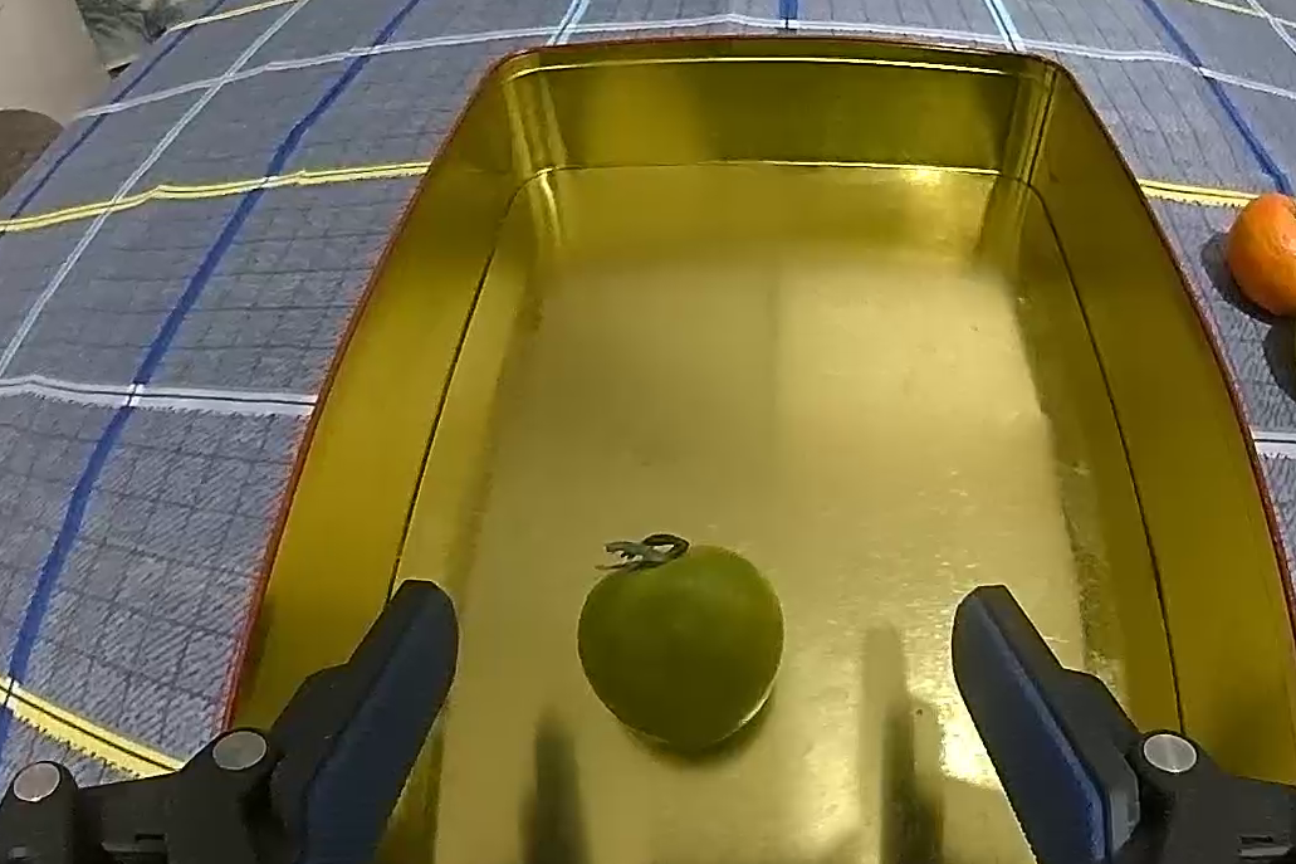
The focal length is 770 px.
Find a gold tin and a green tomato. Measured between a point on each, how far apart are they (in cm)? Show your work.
Gold tin: pixel (1136, 235), depth: about 16.0 cm
Green tomato: pixel (680, 647), depth: about 12.4 cm
Difference across the image: about 13.3 cm
Depth difference = 16.0 - 12.4 = 3.6 cm
Distance = sqrt(difference across the image^2 + depth difference^2) = sqrt(13.3^2 + 3.6^2) = 13.8 cm
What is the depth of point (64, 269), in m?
0.258
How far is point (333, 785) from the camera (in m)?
0.068
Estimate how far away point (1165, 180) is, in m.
0.242
